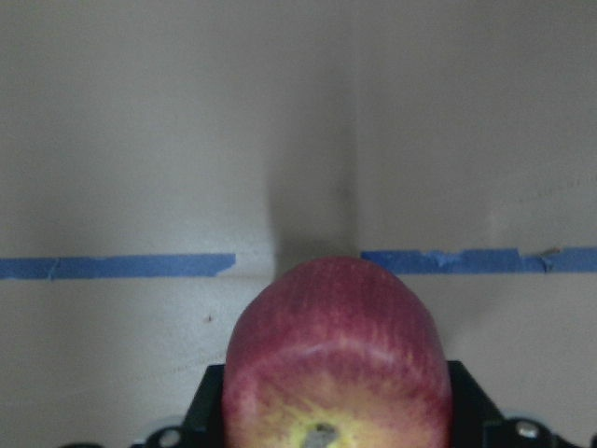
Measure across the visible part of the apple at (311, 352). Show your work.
True size ≈ 6.9 cm
Endpoints: (227, 352), (442, 352)
Size in pixels = 442 - 227 = 215 px
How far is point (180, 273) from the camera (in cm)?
18.1
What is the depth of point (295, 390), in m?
0.125
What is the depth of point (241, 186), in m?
0.169
